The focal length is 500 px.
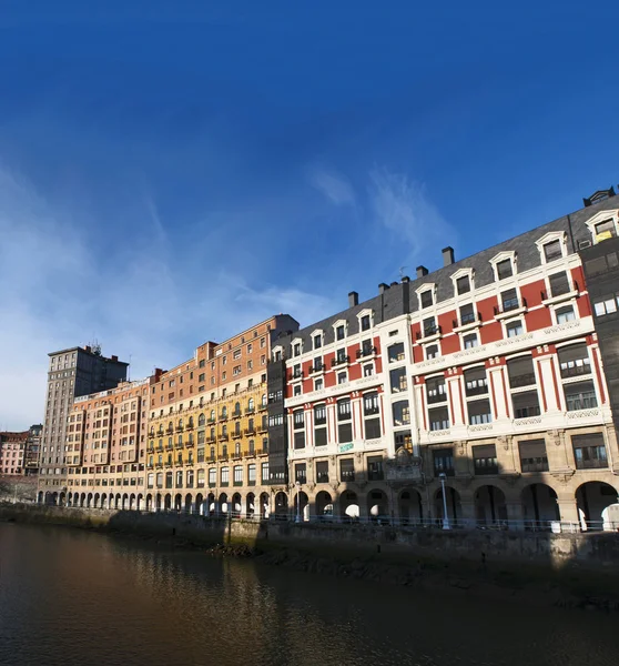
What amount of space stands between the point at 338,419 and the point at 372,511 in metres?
12.1

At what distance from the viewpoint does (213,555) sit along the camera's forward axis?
60781 millimetres

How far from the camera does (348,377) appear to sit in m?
62.8

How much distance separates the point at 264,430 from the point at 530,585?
149ft

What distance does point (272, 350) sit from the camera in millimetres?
77375

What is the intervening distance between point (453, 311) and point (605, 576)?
27321mm

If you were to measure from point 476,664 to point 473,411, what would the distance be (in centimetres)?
2716

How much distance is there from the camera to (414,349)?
5591cm

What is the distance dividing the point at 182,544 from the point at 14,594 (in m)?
30.5

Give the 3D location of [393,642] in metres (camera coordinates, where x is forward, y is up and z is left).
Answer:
(28.12, -17.22, -4.67)

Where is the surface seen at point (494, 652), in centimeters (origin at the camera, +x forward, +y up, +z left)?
(2616, -1653, -957)

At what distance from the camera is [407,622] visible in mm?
31266

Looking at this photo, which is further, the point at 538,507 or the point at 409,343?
the point at 409,343

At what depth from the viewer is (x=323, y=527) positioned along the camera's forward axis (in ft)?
174

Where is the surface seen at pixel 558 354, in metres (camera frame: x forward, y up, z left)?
(44.38, -1.90, -21.90)

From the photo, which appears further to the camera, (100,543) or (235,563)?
(100,543)

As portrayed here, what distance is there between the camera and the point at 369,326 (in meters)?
62.3

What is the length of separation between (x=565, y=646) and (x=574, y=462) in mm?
18363

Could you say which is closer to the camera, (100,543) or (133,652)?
(133,652)

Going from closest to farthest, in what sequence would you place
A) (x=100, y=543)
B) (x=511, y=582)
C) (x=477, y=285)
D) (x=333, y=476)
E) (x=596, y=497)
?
1. (x=511, y=582)
2. (x=596, y=497)
3. (x=477, y=285)
4. (x=333, y=476)
5. (x=100, y=543)

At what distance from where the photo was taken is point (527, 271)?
156ft

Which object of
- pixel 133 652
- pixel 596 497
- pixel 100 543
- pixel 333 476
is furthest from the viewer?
pixel 100 543

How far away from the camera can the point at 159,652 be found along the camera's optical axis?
89.9ft
